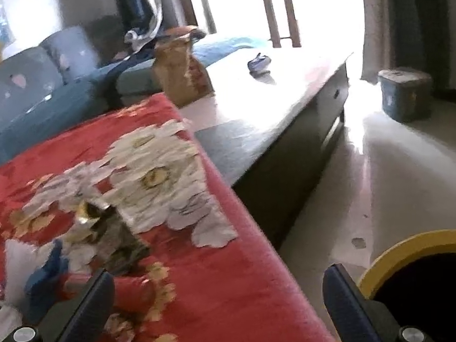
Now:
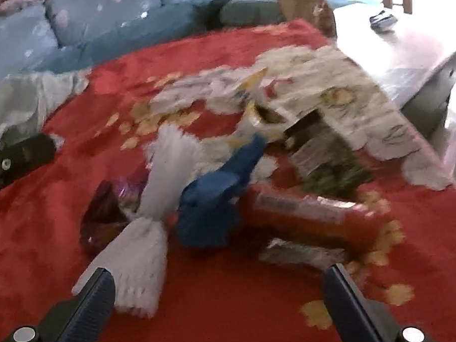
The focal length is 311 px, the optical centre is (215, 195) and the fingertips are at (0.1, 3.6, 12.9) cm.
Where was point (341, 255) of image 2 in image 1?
[117, 318]
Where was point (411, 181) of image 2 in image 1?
[197, 243]
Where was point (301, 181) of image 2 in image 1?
[103, 264]
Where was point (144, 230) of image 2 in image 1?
[6, 314]
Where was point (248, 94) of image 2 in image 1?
[82, 194]
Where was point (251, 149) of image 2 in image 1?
[53, 252]
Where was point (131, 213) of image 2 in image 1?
[2, 303]
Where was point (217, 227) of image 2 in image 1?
[38, 308]
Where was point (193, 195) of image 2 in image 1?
[27, 287]
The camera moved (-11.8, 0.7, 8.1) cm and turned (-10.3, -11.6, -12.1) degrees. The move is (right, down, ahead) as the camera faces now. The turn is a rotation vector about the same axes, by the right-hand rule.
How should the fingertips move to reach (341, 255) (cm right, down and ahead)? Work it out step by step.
Same point in image 1: (117, 318)
Lens distortion: too large to triangulate
Depth by eye ≈ 17.0 cm
Right of the camera ≈ 7.4 cm
Down from the camera ≈ 3.6 cm
Offset = (right, down, depth) − fingertips = (7.4, 3.6, 17.0) − (0.1, 3.6, 12.9) = (7.3, 0.0, 4.1) cm
If I closed now, would that point be between the fingertips? no
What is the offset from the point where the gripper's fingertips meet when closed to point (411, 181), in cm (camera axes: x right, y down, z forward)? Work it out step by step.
Same point in image 1: (197, 243)
Lens distortion: too large to triangulate
Depth by eye ≈ 21.1 cm
Right of the camera ≈ 15.6 cm
Down from the camera ≈ -1.1 cm
Offset = (right, down, depth) − fingertips = (15.6, -1.1, 21.1) − (0.1, 3.6, 12.9) = (15.5, -4.7, 8.2) cm
If I closed now, would that point be between the fingertips? no
